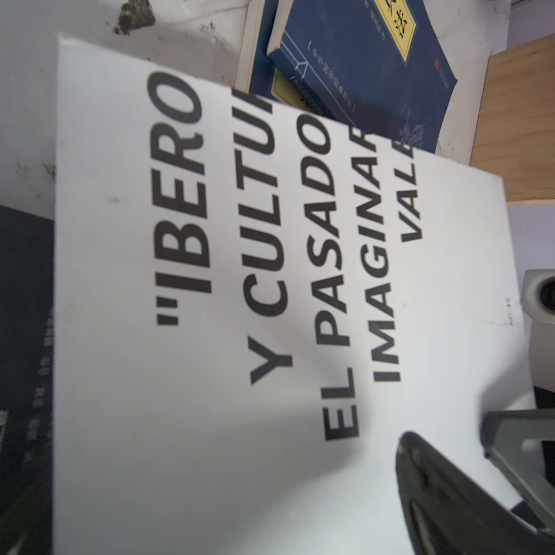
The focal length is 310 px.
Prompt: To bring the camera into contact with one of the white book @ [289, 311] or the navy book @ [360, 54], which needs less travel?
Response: the white book

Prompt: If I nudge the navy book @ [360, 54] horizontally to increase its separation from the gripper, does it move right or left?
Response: right

